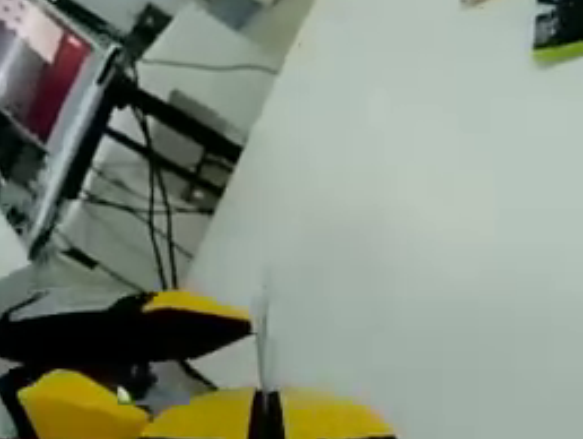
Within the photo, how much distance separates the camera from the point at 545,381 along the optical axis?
0.169m

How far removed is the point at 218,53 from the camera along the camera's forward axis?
205.5 cm

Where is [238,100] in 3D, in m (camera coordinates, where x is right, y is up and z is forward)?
(-0.240, 0.539, 2.121)

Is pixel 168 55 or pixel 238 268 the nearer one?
pixel 238 268

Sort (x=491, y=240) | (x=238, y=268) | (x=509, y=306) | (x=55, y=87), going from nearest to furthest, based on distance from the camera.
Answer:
(x=509, y=306)
(x=491, y=240)
(x=238, y=268)
(x=55, y=87)

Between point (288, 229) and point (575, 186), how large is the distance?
0.240m

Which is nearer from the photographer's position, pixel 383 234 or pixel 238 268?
pixel 383 234

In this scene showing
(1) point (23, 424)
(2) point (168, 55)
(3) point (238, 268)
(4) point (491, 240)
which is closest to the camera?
(1) point (23, 424)

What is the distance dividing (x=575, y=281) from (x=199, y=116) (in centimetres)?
198.8

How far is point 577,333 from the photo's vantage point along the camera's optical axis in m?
0.167

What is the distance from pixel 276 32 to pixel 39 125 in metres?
2.920

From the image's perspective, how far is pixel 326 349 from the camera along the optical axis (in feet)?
0.951

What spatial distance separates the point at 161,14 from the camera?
427.6 centimetres

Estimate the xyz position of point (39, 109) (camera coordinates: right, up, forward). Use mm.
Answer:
(-405, 171, 680)

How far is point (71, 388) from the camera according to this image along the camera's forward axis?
0.145m

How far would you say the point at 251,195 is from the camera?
0.478m

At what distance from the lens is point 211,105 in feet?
6.719

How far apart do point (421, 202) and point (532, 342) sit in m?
0.120

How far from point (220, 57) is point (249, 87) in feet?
0.646

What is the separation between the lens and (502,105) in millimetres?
255

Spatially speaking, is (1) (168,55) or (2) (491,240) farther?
(1) (168,55)

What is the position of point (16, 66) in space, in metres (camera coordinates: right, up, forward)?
(-0.412, 0.223, 0.607)

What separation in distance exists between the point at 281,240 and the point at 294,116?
151 mm
